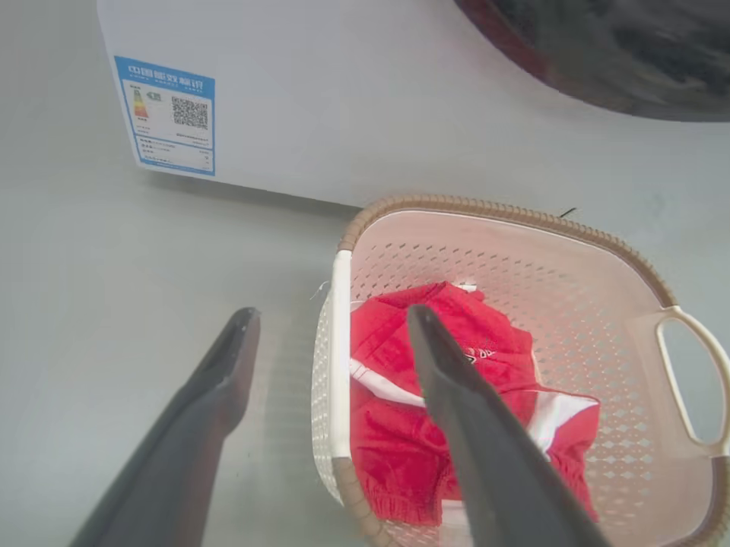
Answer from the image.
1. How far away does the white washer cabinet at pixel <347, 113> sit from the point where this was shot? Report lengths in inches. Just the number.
11.8
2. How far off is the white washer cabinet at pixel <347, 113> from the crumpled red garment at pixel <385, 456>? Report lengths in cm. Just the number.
27.2
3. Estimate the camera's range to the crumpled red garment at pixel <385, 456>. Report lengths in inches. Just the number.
11.3
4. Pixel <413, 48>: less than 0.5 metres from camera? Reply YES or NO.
YES
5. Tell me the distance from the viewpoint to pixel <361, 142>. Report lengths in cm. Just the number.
32.7
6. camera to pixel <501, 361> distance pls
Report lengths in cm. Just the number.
32.1
